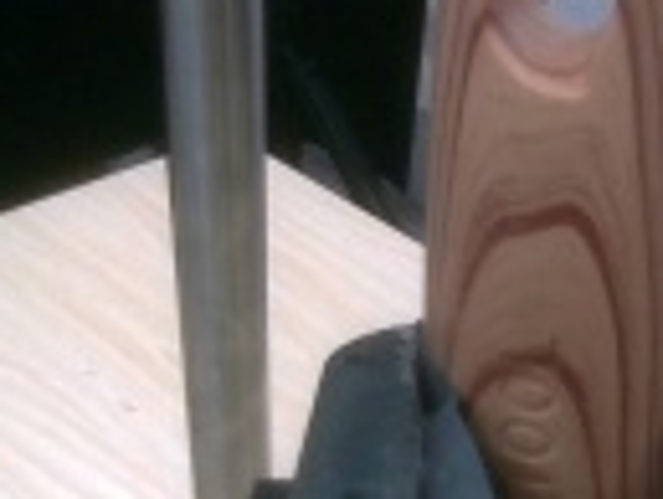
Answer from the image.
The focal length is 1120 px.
I want to know how far the handle seen at 567,367 is from the surface at 552,439. Answer in m. Just the number.
Answer: 0.007
Which has the larger depth value, the surface at 43,290 or the handle seen at 567,367?
Answer: surface at 43,290
Distance of the surface at 28,414 from the lens? Answer in m. Just the number.
Answer: 0.497
What's the camera depth reading for the surface at 645,79? Answer in m. Just the number.
Answer: 0.084
How far does the camera sit from the surface at 2,54? Answer in m. Just the number.
Answer: 1.137
